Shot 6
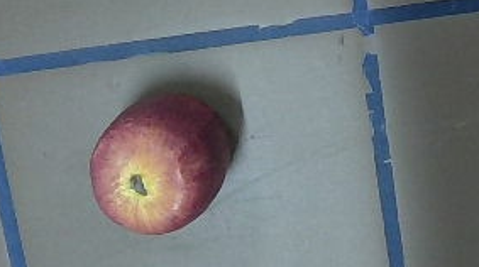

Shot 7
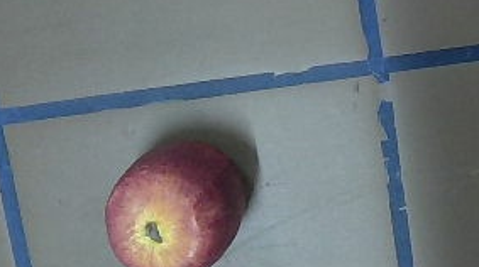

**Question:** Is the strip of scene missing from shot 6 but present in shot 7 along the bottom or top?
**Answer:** Top

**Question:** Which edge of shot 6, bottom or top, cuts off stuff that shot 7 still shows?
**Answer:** Top

